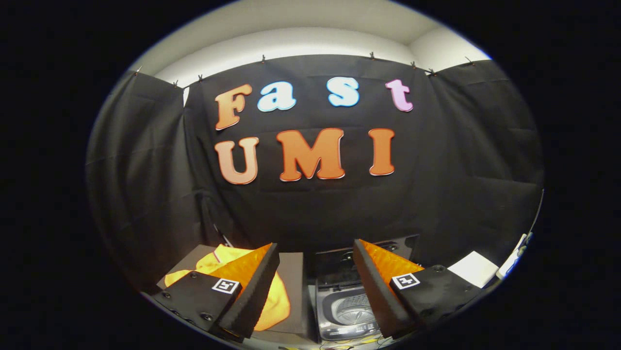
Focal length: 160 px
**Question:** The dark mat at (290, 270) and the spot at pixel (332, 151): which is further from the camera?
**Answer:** the spot at pixel (332, 151)

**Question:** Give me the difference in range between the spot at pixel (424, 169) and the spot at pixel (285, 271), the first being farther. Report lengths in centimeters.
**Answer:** approximately 54.7 cm

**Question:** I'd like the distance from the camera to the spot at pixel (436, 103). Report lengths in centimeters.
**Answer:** approximately 83.0 cm

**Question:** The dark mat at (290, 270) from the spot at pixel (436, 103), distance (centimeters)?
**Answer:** approximately 151.1 cm

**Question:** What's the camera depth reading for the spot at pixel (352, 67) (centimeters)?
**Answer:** approximately 78.9 cm

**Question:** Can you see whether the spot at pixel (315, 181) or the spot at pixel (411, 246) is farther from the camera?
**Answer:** the spot at pixel (315, 181)

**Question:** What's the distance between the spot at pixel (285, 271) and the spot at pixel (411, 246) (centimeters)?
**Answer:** approximately 46.0 cm

